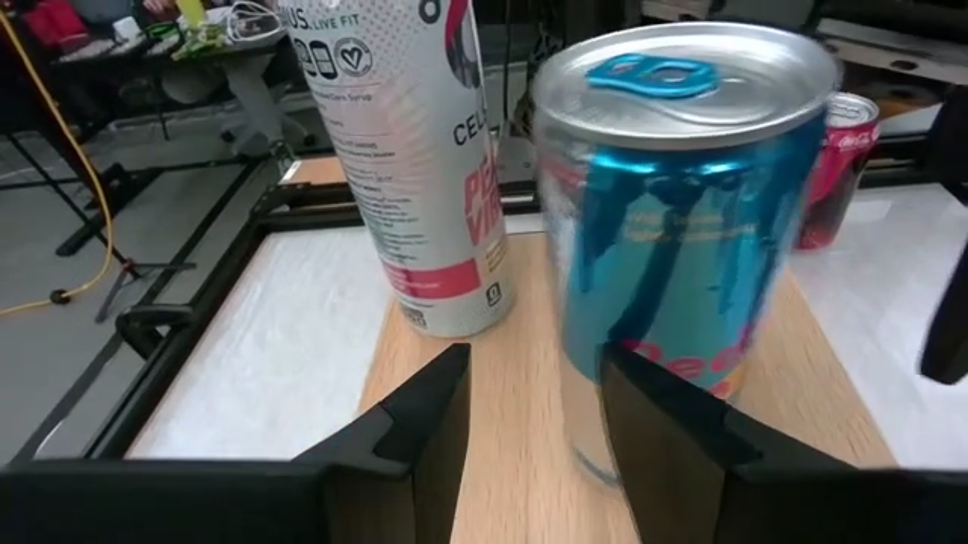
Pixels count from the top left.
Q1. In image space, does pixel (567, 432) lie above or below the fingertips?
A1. below

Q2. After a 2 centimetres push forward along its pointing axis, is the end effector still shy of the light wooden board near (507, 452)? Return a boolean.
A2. true

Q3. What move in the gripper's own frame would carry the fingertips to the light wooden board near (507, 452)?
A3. 0.3 centimetres left, 6.6 centimetres down, 5.0 centimetres forward

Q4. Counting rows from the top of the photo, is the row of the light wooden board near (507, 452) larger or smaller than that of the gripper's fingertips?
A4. larger

